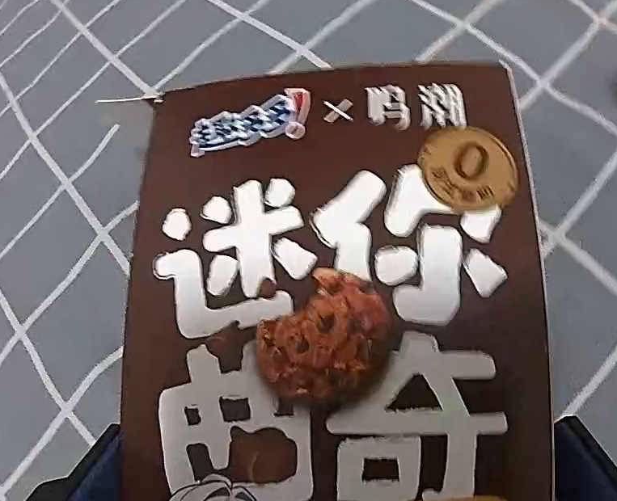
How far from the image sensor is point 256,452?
88mm

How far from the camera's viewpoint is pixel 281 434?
8.8cm

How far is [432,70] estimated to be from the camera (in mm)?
104

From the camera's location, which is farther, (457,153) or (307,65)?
(307,65)

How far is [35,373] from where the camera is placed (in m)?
0.157

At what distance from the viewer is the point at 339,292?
0.308ft

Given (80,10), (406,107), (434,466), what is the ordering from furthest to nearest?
(80,10), (406,107), (434,466)

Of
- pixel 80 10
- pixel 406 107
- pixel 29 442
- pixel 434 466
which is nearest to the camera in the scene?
pixel 434 466

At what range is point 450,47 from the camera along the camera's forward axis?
169 millimetres

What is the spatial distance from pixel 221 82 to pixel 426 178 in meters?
0.056

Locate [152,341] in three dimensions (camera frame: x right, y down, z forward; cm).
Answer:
(-3.3, 1.9, 10.0)

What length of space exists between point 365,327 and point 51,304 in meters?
0.129

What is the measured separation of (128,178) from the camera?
0.176 m

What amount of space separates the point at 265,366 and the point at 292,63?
127mm

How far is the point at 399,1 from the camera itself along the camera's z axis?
0.182 metres

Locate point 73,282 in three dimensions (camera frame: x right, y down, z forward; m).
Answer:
(-0.085, 0.010, 0.166)

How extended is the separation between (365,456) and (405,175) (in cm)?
5.5

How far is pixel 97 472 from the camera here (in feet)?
0.280

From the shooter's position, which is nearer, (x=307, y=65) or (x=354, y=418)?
(x=354, y=418)

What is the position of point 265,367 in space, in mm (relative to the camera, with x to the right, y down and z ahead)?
(-8, 22, 93)

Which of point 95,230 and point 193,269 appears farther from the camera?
point 95,230

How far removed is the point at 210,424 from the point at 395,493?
0.038m

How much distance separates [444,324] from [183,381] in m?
0.052
